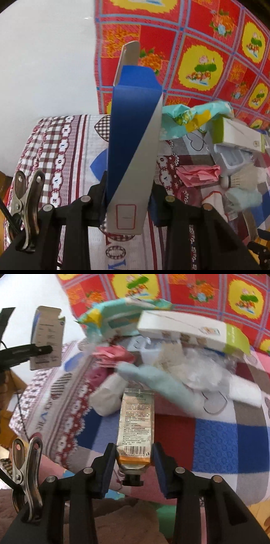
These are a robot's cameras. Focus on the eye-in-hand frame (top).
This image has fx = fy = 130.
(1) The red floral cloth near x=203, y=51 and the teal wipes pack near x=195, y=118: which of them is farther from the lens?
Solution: red floral cloth
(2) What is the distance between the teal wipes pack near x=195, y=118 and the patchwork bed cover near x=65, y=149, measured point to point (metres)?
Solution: 0.243
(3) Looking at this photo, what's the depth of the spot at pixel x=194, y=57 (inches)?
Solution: 8.1
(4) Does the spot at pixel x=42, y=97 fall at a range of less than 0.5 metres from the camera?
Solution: Yep.
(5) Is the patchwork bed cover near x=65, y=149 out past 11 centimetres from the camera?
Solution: Yep.
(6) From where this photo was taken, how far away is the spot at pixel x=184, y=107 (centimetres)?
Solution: 16.0
